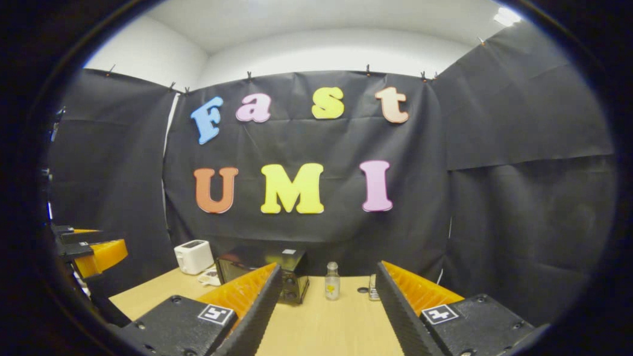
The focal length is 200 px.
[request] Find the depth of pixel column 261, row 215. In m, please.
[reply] About 1.06 m.
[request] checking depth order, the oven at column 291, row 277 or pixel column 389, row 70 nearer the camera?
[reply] Going with the oven at column 291, row 277.
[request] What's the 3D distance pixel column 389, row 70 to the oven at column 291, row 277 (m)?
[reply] Just about 1.61 m.
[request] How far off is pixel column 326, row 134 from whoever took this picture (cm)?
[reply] I'd estimate 113 cm.
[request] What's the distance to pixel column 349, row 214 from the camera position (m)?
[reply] Estimated at 1.01 m.
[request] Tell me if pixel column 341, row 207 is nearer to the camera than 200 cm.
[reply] yes
